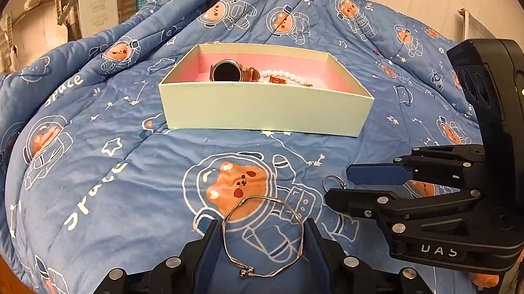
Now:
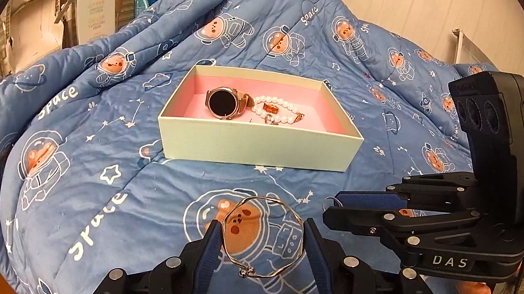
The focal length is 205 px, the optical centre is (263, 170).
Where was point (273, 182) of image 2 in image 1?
[280, 145]
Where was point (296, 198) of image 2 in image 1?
[306, 161]
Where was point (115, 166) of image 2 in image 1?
[117, 139]
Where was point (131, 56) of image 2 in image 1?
[135, 43]
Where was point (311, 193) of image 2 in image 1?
[322, 156]
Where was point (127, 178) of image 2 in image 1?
[128, 149]
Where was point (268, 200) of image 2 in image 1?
[276, 162]
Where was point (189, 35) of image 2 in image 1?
[192, 21]
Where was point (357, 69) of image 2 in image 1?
[365, 47]
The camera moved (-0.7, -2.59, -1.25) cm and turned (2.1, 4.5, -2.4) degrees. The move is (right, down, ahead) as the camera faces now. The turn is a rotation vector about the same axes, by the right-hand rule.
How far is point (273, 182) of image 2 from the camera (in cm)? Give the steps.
Same point in image 1: (280, 145)
Lens distortion: small
Corrected for the turn = (280, 145) rotated by (-2.1, -4.5, 2.4) degrees = (265, 153)
Shift in y = 153 - 182 = -29 px
Pixels from centre = 153 - 170 = -17 px
Depth = (focal length * move down - pixels from centre * move ahead) / shift = (205 * (-2.59) - (-17) * (-1.25)) / (-29) = (-530.95 - 21.25) / (-29) = -552.2 / (-29) = 19.0 cm
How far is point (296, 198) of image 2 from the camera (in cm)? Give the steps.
Same point in image 1: (306, 161)
Lens distortion: small
Corrected for the turn = (306, 161) rotated by (-2.1, -4.5, 2.4) degrees = (290, 170)
Shift in y = 170 - 198 = -28 px
Pixels from centre = 170 - 170 = 0 px
Depth = (focal length * move down - pixels from centre * move ahead) / shift = (205 * (-2.59) - 0 * (-1.25)) / (-28) = (-530.95 - 0) / (-28) = -530.95 / (-28) = 19.0 cm
